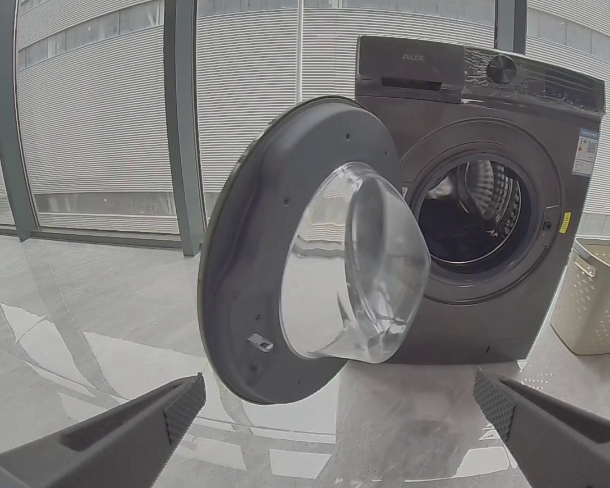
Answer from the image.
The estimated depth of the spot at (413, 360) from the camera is 31 inches.
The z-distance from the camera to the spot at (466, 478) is 19 inches.
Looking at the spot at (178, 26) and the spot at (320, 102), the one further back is the spot at (178, 26).
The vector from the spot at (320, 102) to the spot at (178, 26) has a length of 47 inches.
